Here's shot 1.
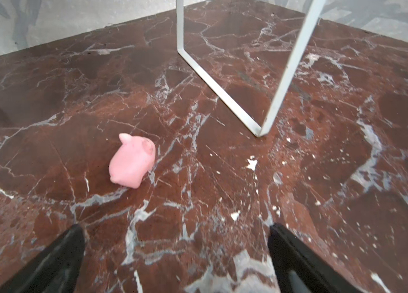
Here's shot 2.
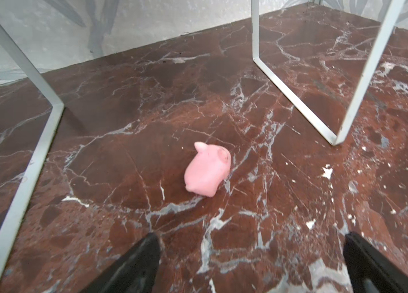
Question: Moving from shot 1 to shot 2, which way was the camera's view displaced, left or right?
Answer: left

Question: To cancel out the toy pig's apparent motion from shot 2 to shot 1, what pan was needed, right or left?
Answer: left

